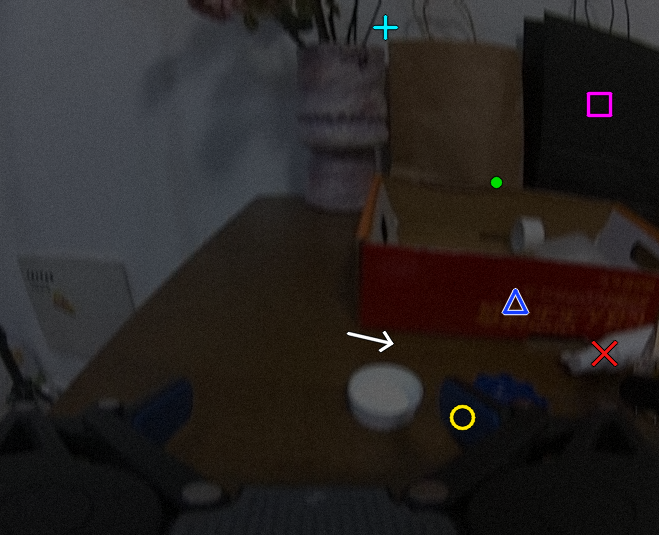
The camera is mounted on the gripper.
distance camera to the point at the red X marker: 22 centimeters
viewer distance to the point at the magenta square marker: 43 centimeters
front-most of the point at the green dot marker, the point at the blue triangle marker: the point at the blue triangle marker
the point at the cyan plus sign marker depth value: 53 centimeters
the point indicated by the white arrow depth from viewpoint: 28 centimeters
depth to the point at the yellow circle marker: 11 centimeters
